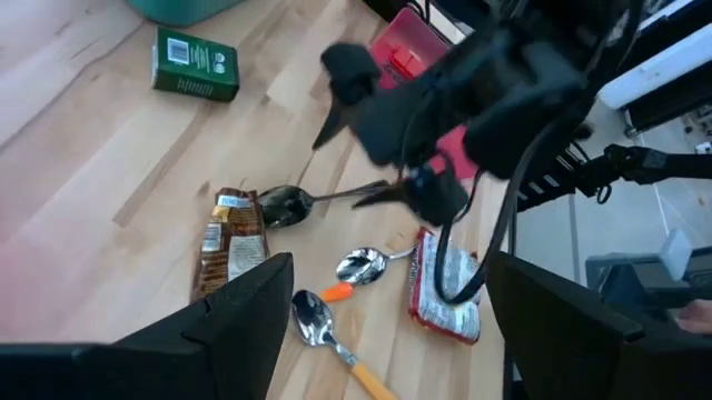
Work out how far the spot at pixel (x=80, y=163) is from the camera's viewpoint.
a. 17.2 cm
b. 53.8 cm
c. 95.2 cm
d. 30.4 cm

d

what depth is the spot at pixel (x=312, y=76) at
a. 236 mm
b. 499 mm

b

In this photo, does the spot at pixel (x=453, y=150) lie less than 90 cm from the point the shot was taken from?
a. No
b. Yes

b

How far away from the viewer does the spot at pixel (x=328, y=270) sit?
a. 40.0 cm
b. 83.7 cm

a

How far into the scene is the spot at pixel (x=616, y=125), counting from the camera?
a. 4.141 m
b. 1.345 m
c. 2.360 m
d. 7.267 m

a

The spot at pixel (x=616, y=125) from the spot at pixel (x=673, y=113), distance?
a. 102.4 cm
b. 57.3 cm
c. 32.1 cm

b

